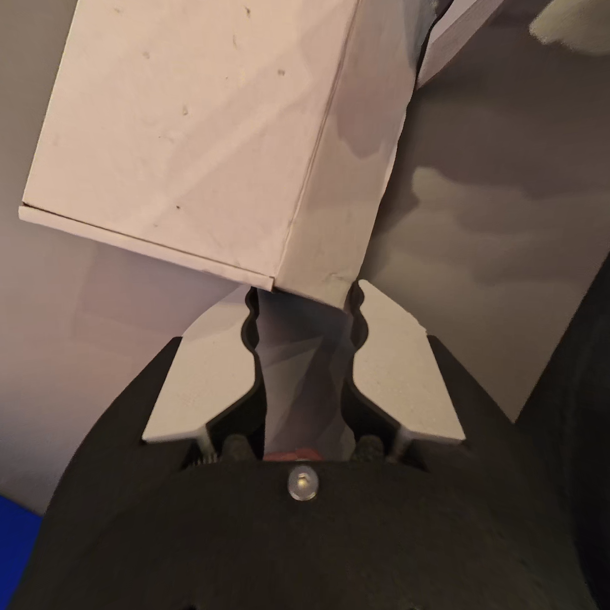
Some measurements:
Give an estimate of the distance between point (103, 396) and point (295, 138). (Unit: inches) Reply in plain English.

In the real scene, point (103, 396) and point (295, 138) are separated by 7.0 inches, point to point.

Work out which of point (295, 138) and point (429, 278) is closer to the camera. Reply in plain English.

Comparing how far point (295, 138) and point (429, 278) are from the camera, the nearer is point (295, 138).

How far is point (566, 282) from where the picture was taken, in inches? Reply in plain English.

Relative to the camera, point (566, 282) sits at a depth of 5.6 inches.

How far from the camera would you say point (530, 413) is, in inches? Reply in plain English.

Point (530, 413) appears at a camera distance of 5.7 inches.

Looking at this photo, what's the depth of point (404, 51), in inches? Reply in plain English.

The depth of point (404, 51) is 4.8 inches.

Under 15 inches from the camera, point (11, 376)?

yes

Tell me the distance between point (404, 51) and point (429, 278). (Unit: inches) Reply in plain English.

Point (404, 51) and point (429, 278) are 4.3 inches apart.

